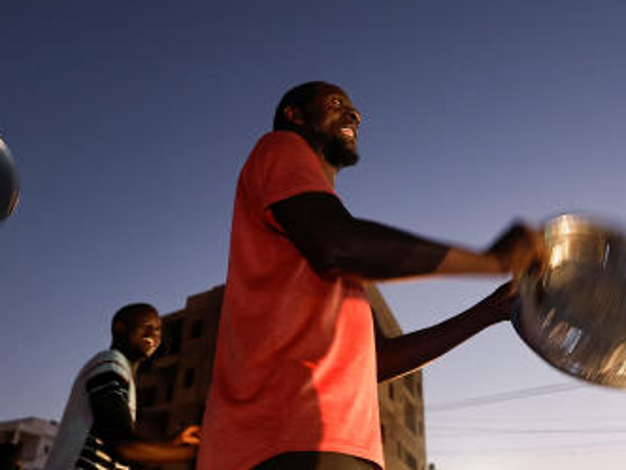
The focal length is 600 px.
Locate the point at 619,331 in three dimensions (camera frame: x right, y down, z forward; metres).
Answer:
(0.85, 0.27, 1.63)

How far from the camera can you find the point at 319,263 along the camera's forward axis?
4.47 ft

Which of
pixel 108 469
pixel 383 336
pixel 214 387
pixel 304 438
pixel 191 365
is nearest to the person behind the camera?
pixel 304 438

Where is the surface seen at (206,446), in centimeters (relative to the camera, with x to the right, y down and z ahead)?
(-25, 50, 139)

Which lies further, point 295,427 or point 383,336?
point 383,336

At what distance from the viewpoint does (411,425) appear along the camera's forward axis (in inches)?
2166

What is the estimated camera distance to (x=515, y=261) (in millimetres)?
1405

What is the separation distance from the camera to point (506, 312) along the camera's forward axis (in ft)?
6.46

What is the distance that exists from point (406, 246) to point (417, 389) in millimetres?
63271

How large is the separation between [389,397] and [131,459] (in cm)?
4570

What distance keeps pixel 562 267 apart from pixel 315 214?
69 cm

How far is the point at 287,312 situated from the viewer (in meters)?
1.43

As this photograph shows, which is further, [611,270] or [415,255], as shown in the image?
[611,270]

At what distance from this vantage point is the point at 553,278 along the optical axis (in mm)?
1567

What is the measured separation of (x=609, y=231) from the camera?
1.61 m

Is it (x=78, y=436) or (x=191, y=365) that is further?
(x=191, y=365)

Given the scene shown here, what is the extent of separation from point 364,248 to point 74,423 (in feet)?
6.38

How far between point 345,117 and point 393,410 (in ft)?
156

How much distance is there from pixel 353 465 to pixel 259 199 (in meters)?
0.72

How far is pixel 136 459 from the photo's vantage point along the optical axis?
245cm

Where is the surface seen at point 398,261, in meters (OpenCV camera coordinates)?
(0.19, 0.06, 1.33)

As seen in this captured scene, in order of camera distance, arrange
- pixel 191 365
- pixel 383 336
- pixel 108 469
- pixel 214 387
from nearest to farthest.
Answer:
pixel 214 387
pixel 383 336
pixel 108 469
pixel 191 365

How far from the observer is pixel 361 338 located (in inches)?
57.9
